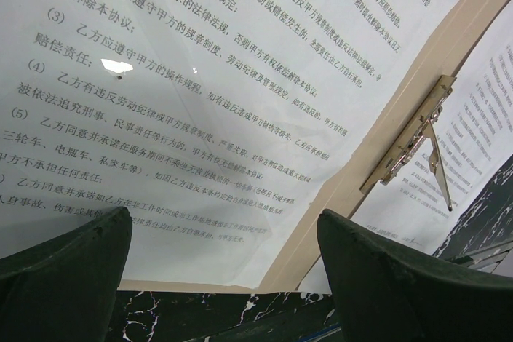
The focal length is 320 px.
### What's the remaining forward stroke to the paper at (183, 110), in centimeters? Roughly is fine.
About 3 centimeters

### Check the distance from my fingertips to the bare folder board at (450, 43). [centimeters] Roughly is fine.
About 18 centimeters

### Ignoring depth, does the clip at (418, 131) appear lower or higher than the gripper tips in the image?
Higher

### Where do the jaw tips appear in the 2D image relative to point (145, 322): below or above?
Above

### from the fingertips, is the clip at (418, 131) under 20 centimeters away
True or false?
True

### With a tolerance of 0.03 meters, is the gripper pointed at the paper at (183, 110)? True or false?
False

